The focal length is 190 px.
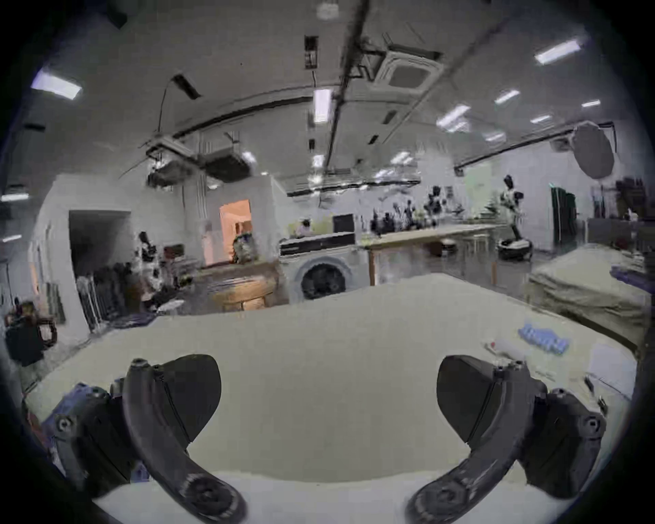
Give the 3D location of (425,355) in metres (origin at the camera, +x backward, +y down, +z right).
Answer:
(-0.404, 0.230, 0.242)

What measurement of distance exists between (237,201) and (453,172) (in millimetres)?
7424

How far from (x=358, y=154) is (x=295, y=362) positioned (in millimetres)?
9494

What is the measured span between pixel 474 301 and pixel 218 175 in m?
6.358

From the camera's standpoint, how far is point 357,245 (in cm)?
145.5

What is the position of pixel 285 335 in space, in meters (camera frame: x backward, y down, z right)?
(-0.629, 0.253, -0.144)

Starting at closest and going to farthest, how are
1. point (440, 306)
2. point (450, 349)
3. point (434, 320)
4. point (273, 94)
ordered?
point (450, 349), point (434, 320), point (440, 306), point (273, 94)

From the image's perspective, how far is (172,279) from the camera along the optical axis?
14.086 feet

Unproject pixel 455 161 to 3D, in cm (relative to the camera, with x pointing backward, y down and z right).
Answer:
(-675.4, -454.0, 576.4)

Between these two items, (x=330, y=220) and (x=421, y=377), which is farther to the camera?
(x=330, y=220)

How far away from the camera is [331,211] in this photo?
27.978 feet

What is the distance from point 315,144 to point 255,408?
9.494m

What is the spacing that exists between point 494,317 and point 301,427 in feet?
2.024

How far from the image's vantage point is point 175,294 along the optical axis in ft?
10.071

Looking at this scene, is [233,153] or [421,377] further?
[233,153]

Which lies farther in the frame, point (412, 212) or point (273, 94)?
point (412, 212)

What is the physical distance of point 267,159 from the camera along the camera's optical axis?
8.204 m

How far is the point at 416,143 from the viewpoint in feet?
18.199

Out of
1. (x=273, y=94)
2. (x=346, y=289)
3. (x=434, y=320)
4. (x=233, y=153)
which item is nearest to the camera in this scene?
(x=434, y=320)

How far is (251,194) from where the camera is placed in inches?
230.08

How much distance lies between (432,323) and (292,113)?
7370mm

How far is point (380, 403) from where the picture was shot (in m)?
0.301

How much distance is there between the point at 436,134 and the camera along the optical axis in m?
5.145
